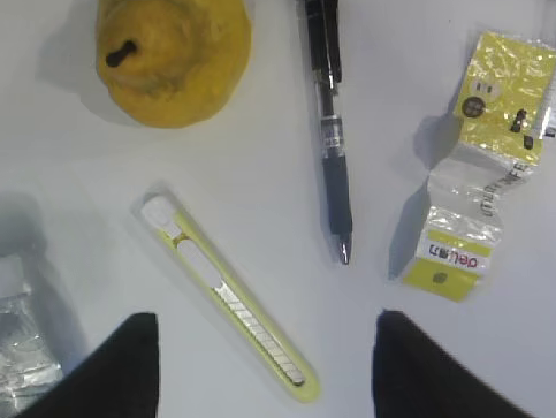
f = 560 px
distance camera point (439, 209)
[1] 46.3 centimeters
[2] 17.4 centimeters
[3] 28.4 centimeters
[3]

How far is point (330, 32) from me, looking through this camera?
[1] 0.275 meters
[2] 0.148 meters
[1]

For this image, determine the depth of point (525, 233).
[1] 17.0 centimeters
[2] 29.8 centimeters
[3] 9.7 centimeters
[2]

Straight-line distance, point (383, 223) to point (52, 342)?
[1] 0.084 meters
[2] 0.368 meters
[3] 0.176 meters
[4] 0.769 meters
[3]

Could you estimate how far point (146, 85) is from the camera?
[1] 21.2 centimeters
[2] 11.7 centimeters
[1]

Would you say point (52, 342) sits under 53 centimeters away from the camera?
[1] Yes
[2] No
[1]

